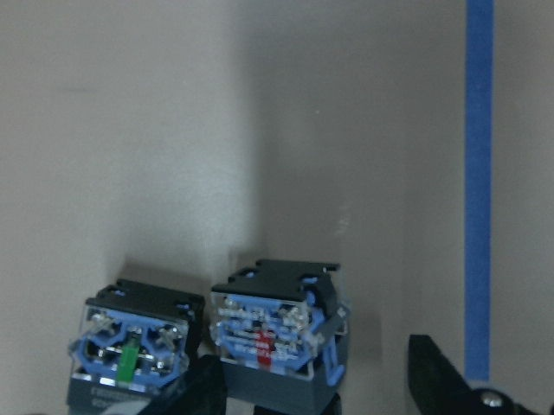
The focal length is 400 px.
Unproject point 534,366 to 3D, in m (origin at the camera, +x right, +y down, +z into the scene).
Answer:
(0.102, 0.063, 0.159)

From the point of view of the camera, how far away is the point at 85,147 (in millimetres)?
145

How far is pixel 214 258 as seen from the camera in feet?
0.494

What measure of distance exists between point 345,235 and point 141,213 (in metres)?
0.076

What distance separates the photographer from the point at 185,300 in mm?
138

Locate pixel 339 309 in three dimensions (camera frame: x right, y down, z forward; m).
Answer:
(0.020, 0.034, 0.134)

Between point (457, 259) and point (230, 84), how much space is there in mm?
107

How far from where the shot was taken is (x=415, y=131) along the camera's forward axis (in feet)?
0.483

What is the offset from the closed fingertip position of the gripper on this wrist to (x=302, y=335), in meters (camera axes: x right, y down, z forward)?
(-0.006, -0.019, -0.040)

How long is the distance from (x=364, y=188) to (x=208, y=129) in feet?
0.202

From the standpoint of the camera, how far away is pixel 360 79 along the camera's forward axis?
0.144 metres

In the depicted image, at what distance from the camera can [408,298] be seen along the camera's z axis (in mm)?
155

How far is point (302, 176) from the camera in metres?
0.148

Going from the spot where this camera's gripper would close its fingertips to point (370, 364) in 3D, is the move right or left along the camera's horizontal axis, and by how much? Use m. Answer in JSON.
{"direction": "right", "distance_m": 0.023}

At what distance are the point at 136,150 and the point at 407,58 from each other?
10.3cm

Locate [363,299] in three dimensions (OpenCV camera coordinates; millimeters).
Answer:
(32, 35, 154)

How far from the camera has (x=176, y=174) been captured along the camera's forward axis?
14.7 cm

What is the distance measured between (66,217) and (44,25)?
0.223 ft

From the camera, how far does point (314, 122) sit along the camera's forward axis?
0.479ft

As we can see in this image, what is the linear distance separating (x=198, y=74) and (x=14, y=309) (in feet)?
0.367

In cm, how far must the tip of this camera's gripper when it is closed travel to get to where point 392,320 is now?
3.5
